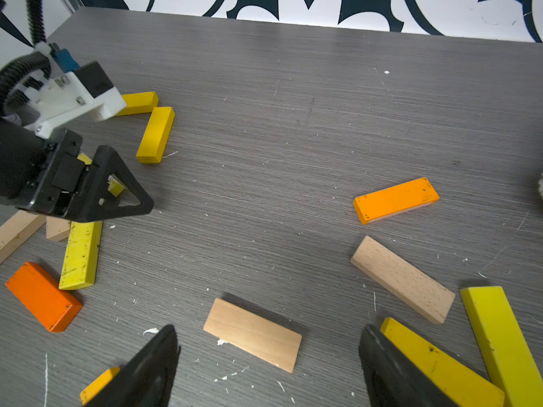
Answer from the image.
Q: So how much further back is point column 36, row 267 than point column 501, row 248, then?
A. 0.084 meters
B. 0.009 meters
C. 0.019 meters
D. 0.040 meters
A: D
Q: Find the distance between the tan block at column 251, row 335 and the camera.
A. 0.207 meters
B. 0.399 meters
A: A
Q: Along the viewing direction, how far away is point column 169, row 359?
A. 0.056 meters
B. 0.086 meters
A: B
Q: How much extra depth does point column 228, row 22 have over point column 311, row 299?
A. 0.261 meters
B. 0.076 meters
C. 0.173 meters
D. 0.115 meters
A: A
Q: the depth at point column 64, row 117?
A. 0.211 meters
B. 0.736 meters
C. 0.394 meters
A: A
